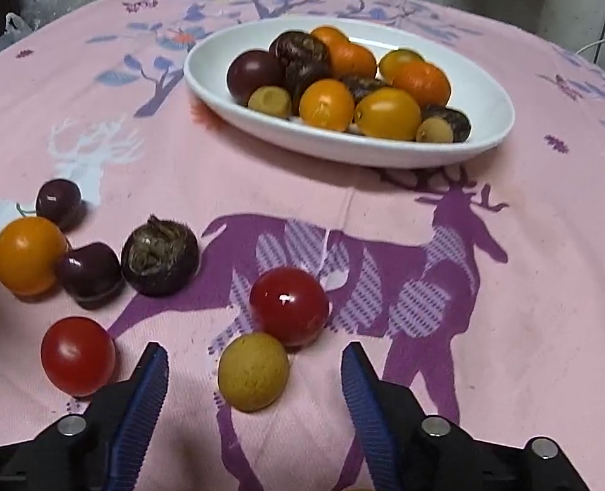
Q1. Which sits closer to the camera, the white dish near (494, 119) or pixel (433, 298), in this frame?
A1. pixel (433, 298)

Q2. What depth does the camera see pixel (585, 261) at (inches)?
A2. 7.7 inches

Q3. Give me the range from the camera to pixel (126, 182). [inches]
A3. 8.2 inches

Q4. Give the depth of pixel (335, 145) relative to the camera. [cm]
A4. 19.3 centimeters

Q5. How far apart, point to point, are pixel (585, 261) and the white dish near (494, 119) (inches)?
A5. 4.7 inches

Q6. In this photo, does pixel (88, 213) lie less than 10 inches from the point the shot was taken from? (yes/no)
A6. yes

